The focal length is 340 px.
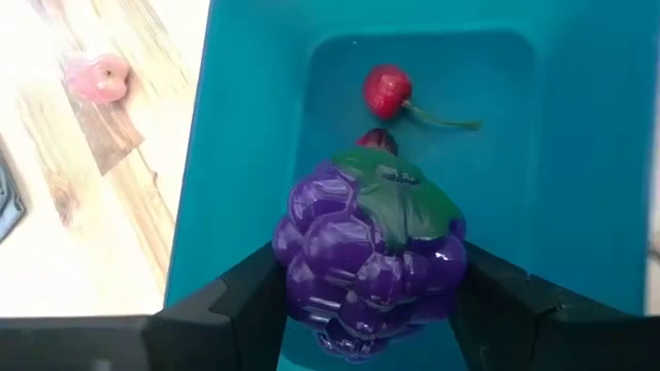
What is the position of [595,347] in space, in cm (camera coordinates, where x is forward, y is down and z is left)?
(4.8, 2.3, -3.8)

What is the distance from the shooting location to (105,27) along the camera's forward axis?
221 millimetres

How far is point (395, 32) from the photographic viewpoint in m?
0.159

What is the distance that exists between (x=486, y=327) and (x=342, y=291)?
33 mm

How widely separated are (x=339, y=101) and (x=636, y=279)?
0.420 feet

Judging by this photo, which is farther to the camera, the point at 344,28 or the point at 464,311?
the point at 344,28

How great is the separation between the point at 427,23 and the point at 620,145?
0.097 metres

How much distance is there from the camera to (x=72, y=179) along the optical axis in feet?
0.707

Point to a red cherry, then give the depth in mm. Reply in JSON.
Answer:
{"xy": [387, 92], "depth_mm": 141}

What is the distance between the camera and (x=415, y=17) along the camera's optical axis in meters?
0.149

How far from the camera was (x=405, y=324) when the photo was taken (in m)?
0.080

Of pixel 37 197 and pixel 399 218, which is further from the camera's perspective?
pixel 37 197

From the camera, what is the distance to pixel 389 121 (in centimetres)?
15.7

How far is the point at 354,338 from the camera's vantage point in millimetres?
83

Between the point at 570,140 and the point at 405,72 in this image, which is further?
the point at 405,72

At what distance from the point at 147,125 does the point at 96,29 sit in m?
0.087

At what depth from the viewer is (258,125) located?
0.138m

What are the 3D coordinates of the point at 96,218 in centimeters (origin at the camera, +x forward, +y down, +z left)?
(20.6, 2.0, 14.6)
